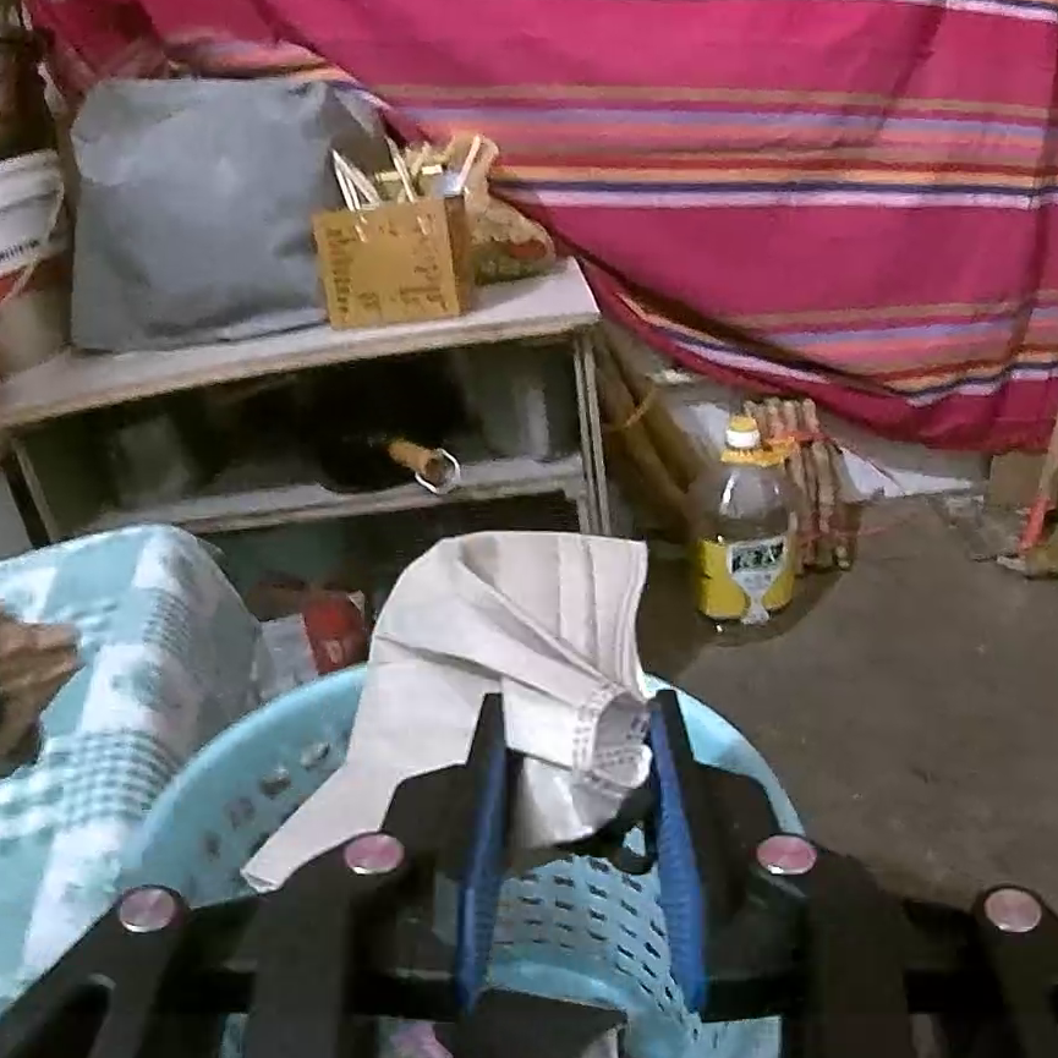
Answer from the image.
Query: how wide the yellow-labelled bottle seen at <745, 504> is? In centimetres, please. Roughly is fine. Return JSON.
Result: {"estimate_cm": 15}
Query: What is the longest dimension of the yellow-labelled bottle seen at <745, 504>? In centimetres, please. Roughly is fine. Return JSON.
Result: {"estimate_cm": 31}
Query: between the light blue perforated basket and the yellow-labelled bottle seen at <745, 504> which is further from camera
Return JSON.
Result: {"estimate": "yellow-labelled bottle"}
Query: Taking depth into account, what's the distance between the light blue perforated basket seen at <582, 930> and the yellow-labelled bottle seen at <745, 504>? In centimetres, please. Roughly is fine. Return JSON.
Result: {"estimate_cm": 75}
